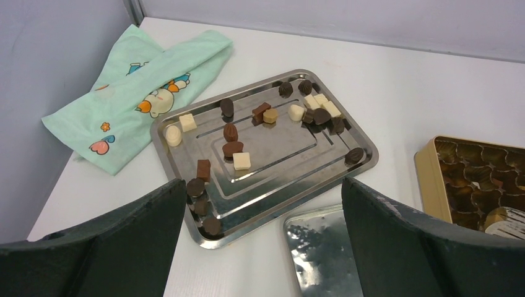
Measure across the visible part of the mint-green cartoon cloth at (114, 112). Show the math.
Real size ≈ 28.1 cm
Endpoints: (77, 152), (181, 42)
Apparent size = √((181 - 77)² + (152 - 42)²) = 151 px
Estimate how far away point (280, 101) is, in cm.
53.3
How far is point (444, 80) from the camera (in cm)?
60.5
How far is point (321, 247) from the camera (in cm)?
39.0
